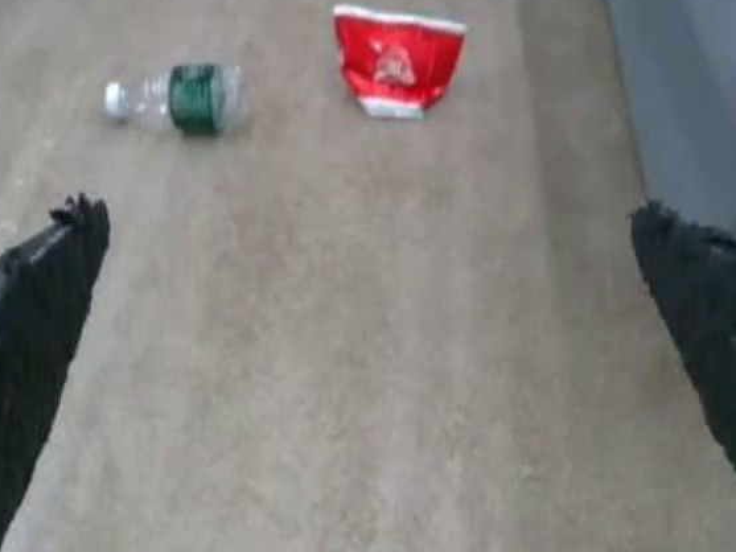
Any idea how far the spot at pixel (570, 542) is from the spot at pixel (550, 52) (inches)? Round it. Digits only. 21
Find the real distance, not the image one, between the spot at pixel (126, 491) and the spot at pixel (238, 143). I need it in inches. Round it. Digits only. 14
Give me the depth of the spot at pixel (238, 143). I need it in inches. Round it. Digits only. 31
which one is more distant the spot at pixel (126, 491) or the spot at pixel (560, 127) spot at pixel (560, 127)
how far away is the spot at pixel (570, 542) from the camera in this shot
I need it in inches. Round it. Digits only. 21
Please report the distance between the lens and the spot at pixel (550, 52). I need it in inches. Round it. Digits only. 36
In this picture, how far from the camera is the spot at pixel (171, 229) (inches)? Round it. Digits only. 28
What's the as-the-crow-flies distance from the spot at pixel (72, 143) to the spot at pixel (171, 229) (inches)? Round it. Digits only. 7
